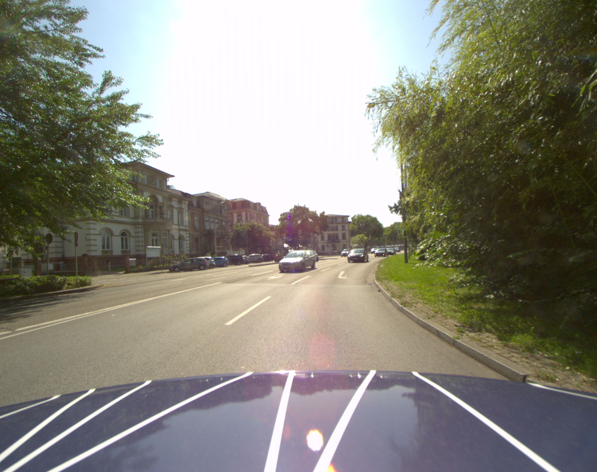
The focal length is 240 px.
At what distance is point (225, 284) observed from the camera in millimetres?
11831

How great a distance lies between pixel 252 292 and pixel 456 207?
24.1ft

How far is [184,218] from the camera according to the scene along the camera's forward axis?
42363 millimetres

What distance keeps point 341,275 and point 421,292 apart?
7.00 meters

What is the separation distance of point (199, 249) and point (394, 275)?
41375 mm

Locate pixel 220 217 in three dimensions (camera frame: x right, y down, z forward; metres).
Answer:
(-17.57, -4.08, 53.54)

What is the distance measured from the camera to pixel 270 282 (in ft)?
40.2

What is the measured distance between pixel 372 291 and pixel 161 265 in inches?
1128

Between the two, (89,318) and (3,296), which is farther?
(3,296)

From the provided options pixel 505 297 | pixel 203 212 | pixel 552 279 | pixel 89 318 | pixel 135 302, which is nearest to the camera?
pixel 552 279

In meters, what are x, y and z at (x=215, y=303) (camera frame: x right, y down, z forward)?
(-2.75, 2.21, 7.66)

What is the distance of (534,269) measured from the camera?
483 cm

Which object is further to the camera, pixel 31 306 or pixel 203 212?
pixel 203 212

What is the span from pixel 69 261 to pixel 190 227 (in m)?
18.4

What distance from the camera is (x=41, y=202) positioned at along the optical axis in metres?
11.7

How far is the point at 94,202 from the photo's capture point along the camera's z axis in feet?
37.6

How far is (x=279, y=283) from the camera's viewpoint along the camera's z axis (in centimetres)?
1160

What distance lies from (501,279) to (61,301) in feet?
51.1

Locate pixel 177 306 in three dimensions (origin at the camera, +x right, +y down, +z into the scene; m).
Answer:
(-3.90, 2.25, 7.44)

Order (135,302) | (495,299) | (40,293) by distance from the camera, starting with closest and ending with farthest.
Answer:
(495,299), (135,302), (40,293)

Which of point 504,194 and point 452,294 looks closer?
point 504,194

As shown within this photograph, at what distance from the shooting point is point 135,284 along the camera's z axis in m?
15.0

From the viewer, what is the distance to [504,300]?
14.9 ft
